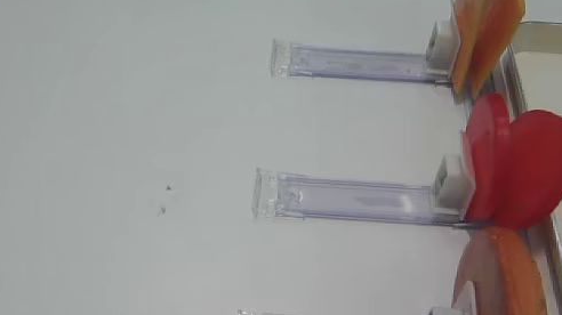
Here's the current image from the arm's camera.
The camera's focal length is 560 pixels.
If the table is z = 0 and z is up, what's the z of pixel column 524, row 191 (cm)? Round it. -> 6 cm
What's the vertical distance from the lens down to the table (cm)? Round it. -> 31 cm
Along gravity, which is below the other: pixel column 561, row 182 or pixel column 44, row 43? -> Pixel column 44, row 43
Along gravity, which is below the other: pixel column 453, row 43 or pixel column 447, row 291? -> Pixel column 447, row 291
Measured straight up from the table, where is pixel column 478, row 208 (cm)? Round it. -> 3 cm
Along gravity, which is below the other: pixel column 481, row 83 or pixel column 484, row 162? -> Pixel column 481, row 83
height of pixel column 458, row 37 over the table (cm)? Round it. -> 4 cm
